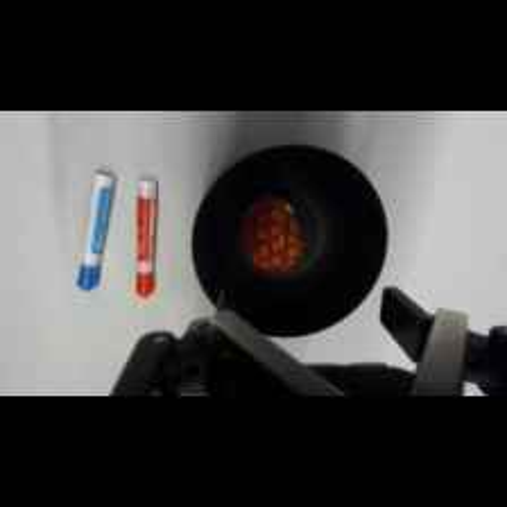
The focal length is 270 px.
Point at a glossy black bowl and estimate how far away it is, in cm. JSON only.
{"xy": [340, 216], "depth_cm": 27.6}
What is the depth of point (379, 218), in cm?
24.0
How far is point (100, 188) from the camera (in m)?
0.257
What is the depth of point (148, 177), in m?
0.272
